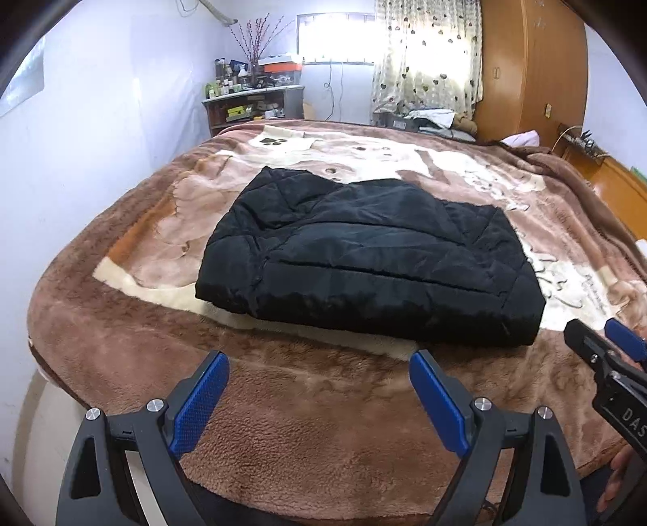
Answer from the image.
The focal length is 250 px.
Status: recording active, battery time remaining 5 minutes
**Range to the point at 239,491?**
Around 6.2 in.

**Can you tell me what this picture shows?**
A folded black quilted item lies on a bed covered with a brown patterned blanket, with black and blue gripper jaws in the foreground and a curtained window behind.

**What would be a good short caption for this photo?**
Robot grippers facing a bed

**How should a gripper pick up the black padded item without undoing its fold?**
Grip through all the folded layers at once and lift slowly, keeping it level.

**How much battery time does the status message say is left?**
5 minutes

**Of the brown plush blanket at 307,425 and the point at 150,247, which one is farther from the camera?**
The point at 150,247.

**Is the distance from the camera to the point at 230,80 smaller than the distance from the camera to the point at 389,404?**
Nope.

